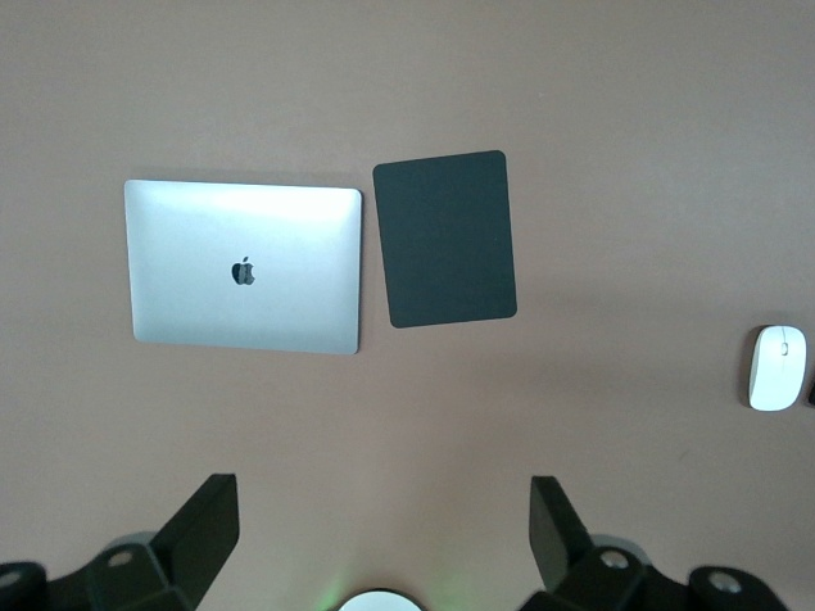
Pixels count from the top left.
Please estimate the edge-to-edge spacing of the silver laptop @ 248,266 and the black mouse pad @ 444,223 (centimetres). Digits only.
1.8
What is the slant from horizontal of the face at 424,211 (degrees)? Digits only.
1
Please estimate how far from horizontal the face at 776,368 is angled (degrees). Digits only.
3
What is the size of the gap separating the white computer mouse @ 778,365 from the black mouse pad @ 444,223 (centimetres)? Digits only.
29.7
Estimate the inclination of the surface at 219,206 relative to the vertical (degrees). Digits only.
89
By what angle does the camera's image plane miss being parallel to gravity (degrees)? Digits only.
79
